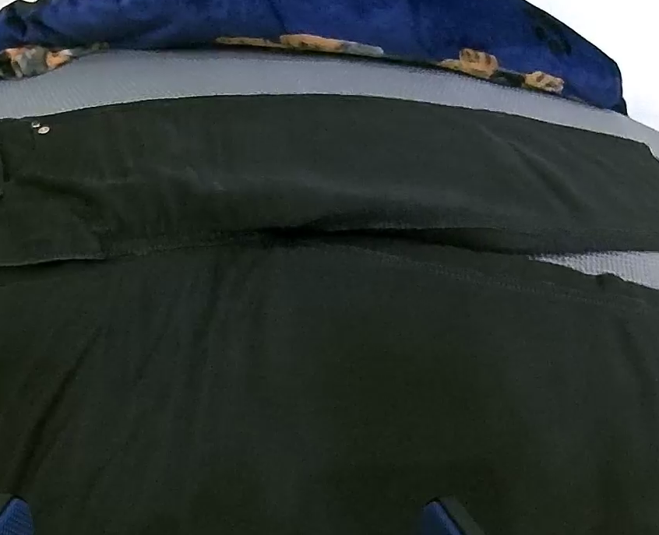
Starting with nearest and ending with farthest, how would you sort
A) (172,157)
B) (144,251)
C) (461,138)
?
(144,251) < (172,157) < (461,138)

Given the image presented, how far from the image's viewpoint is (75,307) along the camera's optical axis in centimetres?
21.8

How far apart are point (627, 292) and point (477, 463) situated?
0.201 meters

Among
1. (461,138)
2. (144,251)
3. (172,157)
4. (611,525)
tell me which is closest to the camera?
(611,525)

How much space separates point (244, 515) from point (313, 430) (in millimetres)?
48

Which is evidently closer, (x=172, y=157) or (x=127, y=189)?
(x=127, y=189)

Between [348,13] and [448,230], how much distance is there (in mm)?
296

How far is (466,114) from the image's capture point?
17.42 inches

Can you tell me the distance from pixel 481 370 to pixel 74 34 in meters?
0.507

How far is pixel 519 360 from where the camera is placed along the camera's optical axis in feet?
0.805

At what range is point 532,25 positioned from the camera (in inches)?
19.20

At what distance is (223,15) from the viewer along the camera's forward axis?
1.436 ft

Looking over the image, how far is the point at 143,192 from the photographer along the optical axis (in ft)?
0.851

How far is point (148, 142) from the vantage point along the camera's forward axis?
33.2cm

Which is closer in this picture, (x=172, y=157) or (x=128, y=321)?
(x=128, y=321)

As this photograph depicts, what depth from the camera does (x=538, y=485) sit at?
7.76 inches

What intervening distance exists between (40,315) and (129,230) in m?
0.068

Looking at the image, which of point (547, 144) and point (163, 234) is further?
point (547, 144)

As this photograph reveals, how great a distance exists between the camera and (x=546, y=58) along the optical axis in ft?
1.643

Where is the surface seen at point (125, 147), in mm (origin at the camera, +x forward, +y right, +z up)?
(325, -145, 94)

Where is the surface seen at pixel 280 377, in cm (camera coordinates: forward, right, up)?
(21.4, -2.2, -5.0)

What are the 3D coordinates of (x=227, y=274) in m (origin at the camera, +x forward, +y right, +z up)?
(0.249, -0.053, -0.003)

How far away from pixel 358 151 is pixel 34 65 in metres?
0.375
